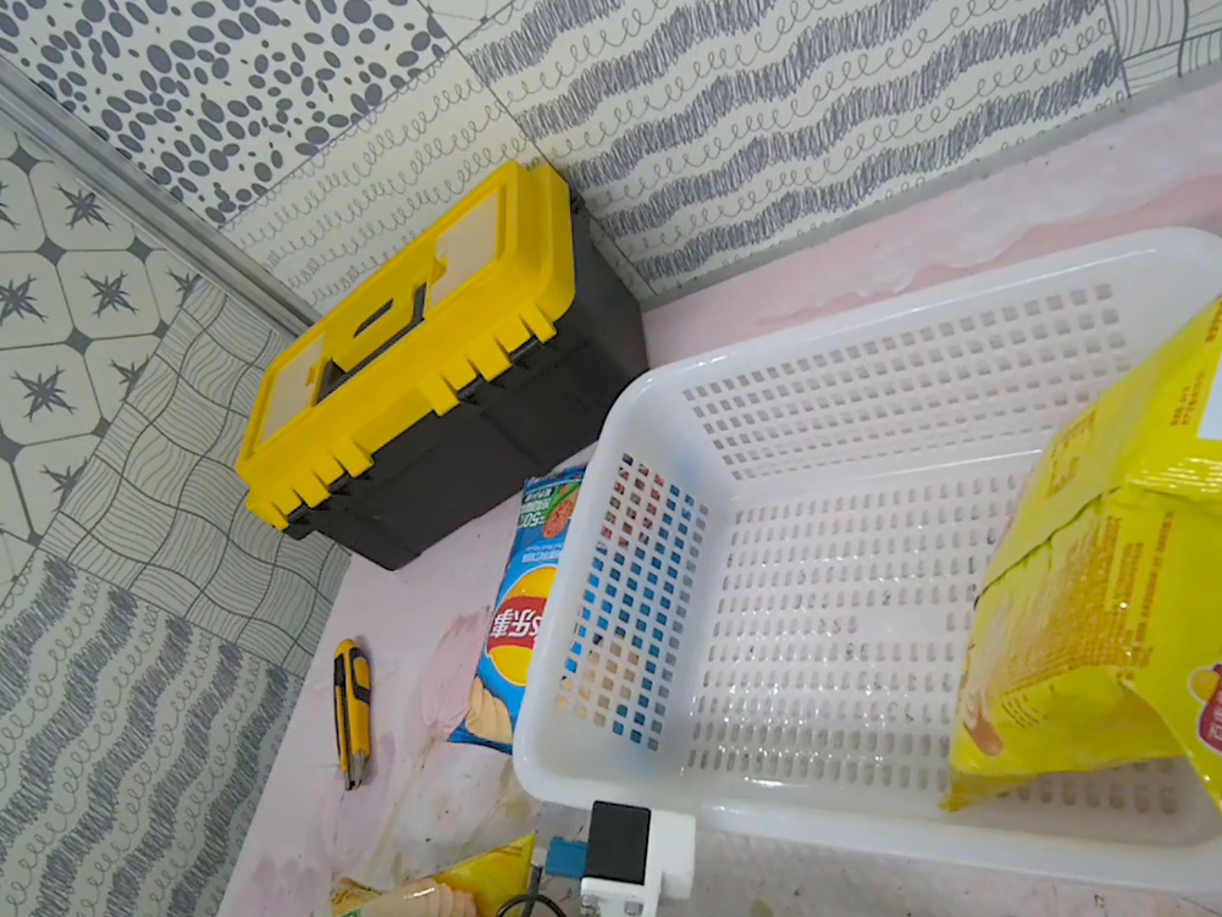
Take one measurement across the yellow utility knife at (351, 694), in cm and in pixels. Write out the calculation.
Actual size: about 13.4 cm
Endpoints: (351, 640), (351, 788)
Size in pixels = 788 - 640 = 148 px
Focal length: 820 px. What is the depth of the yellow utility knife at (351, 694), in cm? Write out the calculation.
Distance from the camera = focal length * actual size / size in pixels = 820 * 13.4 / 148 = 74.2 cm
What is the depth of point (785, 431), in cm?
52.4
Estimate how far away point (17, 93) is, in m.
0.742
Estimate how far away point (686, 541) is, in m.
0.564
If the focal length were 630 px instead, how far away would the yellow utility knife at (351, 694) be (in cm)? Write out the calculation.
Distance from the camera = focal length * actual size / size in pixels = 630 * 13.4 / 148 = 57.0 cm
